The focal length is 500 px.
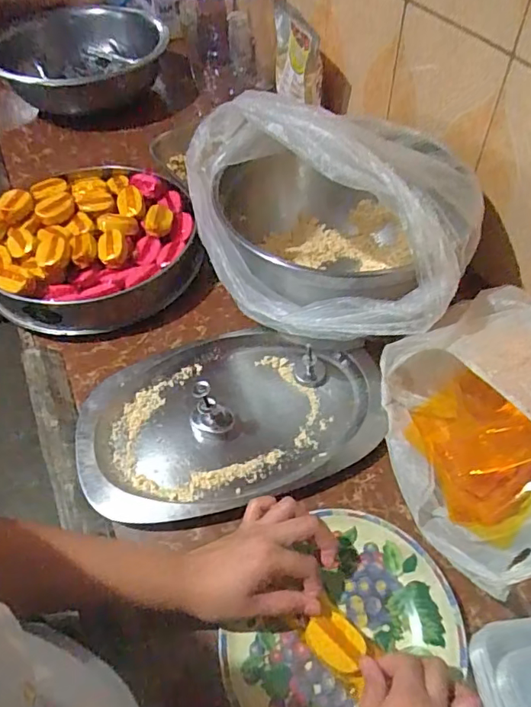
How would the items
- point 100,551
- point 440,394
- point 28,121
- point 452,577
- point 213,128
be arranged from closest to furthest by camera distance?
point 100,551 < point 452,577 < point 440,394 < point 213,128 < point 28,121

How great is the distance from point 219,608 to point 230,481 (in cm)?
14.5

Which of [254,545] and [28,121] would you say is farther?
[28,121]

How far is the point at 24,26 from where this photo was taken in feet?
3.54

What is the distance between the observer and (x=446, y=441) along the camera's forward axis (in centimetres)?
54.1

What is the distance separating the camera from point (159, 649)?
17.81 inches

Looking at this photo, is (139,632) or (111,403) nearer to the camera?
(139,632)

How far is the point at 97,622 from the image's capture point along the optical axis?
18.02 inches

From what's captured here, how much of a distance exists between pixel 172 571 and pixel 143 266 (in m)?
0.41

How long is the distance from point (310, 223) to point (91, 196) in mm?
333

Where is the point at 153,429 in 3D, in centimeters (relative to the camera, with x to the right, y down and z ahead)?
(-13.1, 8.9, 59.5)

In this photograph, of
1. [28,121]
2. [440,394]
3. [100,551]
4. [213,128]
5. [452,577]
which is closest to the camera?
[100,551]

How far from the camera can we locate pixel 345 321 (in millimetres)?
509

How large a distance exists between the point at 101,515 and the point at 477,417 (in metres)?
0.41

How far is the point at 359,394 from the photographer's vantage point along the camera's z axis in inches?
23.65

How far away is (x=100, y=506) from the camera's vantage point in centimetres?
52.0

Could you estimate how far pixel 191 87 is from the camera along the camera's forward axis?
114.8 cm

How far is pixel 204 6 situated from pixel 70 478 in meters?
1.01

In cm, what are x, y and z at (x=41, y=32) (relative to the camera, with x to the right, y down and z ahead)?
(-48.2, -69.4, 108.2)

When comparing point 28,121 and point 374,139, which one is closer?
point 374,139

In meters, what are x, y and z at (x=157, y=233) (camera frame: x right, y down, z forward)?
(-0.154, -0.172, 0.718)

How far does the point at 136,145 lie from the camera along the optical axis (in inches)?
38.04

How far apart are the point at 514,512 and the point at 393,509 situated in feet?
0.39
